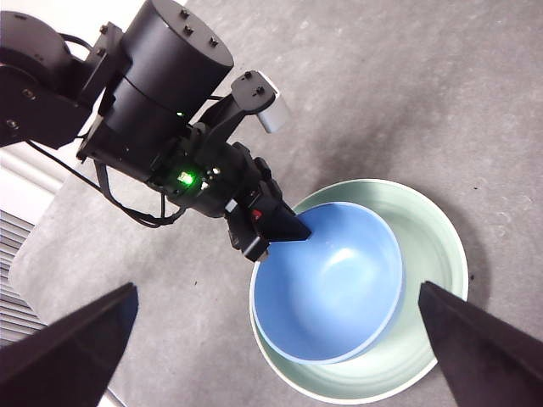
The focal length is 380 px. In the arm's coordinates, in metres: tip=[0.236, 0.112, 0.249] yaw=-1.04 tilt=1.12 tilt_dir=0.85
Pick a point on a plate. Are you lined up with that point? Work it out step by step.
Plate: at (370, 377)
Spot straight below the gripper: below the image
Gap right in the image ≈ -0.053 m
Gap up in the image ≈ 0.026 m
Image right, in the arm's axes = (cos(yaw), sin(yaw)) = (cos(-1.04), sin(-1.04)) = (0.506, -0.862)
Image up, in the arm's axes = (-sin(yaw), cos(yaw)) = (0.862, 0.506)
Move = gap right * image right + gap up * image up = -0.053 * (0.506, -0.862) + 0.026 * (0.862, 0.506) = (-0.004, 0.059) m
Target = tip + move = (0.236, 0.112) + (-0.004, 0.059) = (0.232, 0.171) m
Distance to move = sqrt((-0.004)^2 + 0.059^2) = 0.059 m
Lined up (within 0.02 m)? 0.059 >= 0.02, so no
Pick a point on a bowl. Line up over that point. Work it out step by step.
Bowl: at (327, 290)
Spot straight below the gripper: below the image
Gap right in the image ≈ -0.076 m
Gap up in the image ≈ 0.097 m
Image right, in the arm's axes = (cos(yaw), sin(yaw)) = (cos(-1.04), sin(-1.04)) = (0.506, -0.862)
Image up, in the arm's axes = (-sin(yaw), cos(yaw)) = (0.862, 0.506)
Move = gap right * image right + gap up * image up = -0.076 * (0.506, -0.862) + 0.097 * (0.862, 0.506) = (0.045, 0.115) m
Target = tip + move = (0.236, 0.112) + (0.045, 0.115) = (0.281, 0.227) m
Distance to move = sqrt(0.045^2 + 0.115^2) = 0.123 m
Lined up before the move (within 0.02 m)? 0.123 >= 0.02, so no
